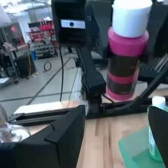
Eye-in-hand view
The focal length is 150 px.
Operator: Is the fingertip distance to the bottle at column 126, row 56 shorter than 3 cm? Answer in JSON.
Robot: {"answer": false}
